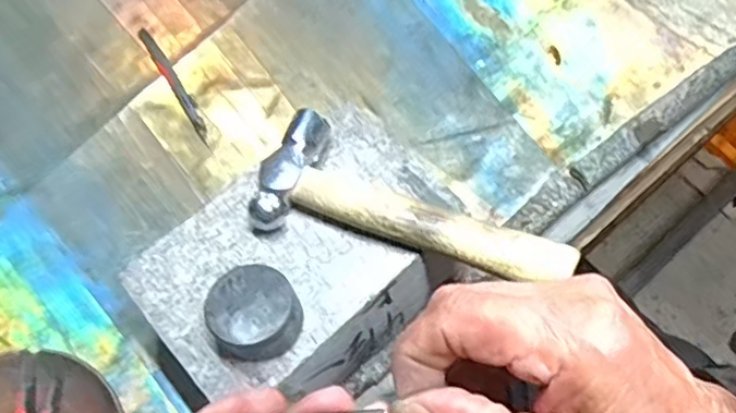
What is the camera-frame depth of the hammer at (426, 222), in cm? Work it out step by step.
Edges: (252, 197), (579, 260)
Actual span across the view ≈ 15.5 cm
Span in pixels = √((579 - 252)² + (260 - 197)²) = 333 px
Focal length ≈ 670 px
Depth = focal length · actual span / span in pixels = 670 · 15.5 / 333 = 31.2 cm
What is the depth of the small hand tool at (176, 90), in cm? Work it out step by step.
Edges: (140, 28), (209, 143)
Actual span across the view ≈ 8.5 cm
Span in pixels = √((209 - 140)² + (143 - 28)²) = 134 px
Depth = focal length · actual span / span in pixels = 670 · 8.5 / 134 = 42.5 cm
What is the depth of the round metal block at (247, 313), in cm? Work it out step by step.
Edges: (203, 313), (303, 313)
Actual span across the view ≈ 4.3 cm
Span in pixels = 303 - 203 = 100 px
Depth = focal length · actual span / span in pixels = 670 · 4.3 / 100 = 28.8 cm
